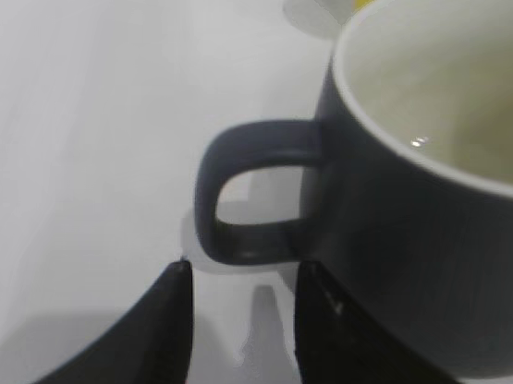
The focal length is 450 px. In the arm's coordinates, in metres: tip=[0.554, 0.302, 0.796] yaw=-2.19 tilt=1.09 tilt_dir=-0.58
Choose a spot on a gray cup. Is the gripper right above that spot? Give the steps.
Gray cup: pixel (418, 198)
Spot straight below the gripper: (248, 347)
Error right in the image ≈ 0.035 m
Error up in the image ≈ 0.001 m
Image right, in the arm's axes = (cos(yaw), sin(yaw)) = (cos(-2.19), sin(-2.19)) = (-0.580, -0.814)
Image up, in the arm's axes = (-sin(yaw), cos(yaw)) = (0.814, -0.580)
Move = error right × image right + error up × image up = 0.035 × (-0.580, -0.814) + 0.001 × (0.814, -0.580) = (-0.019, -0.029) m
Goal = tip + move = (0.554, 0.302) + (-0.019, -0.029) = (0.535, 0.273) m
Distance to move = √((-0.019)² + (-0.029)²) = 0.035 m
Lined up (within 0.02 m)? 0.035 ≥ 0.02, so no
